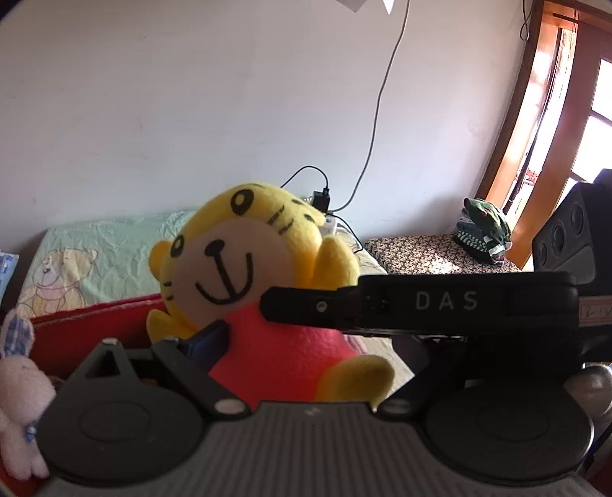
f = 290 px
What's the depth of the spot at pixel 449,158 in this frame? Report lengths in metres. approximately 1.022 m
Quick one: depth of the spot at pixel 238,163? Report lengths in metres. approximately 0.652 m
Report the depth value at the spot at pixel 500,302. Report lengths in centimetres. approximately 7.5 cm
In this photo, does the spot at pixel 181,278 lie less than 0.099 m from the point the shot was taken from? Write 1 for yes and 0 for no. 0
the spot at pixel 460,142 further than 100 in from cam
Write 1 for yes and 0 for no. 0
